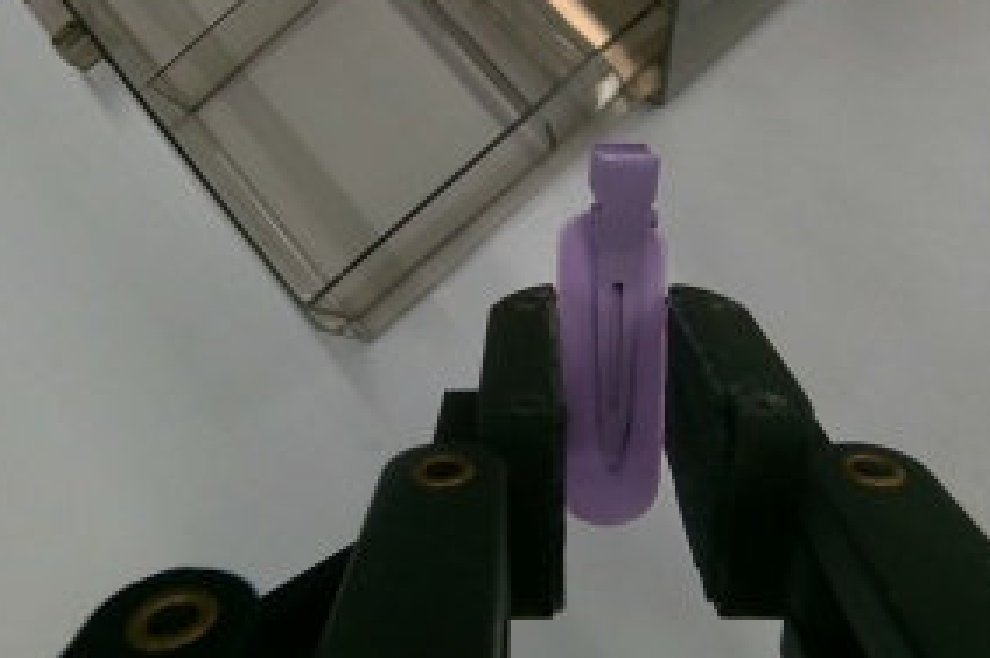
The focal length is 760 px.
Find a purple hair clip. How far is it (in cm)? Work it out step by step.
Location: (610, 365)
Endpoints: (612, 145), (612, 523)
Size in the image = 523 - 145 = 378 px
Physical size ~ 5.1 cm
Distance = focal length * physical size / size in the image = 760 * 5.1 / 378 = 10.3 cm
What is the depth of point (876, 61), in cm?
18.1
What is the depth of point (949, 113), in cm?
17.8
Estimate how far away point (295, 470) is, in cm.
18.0
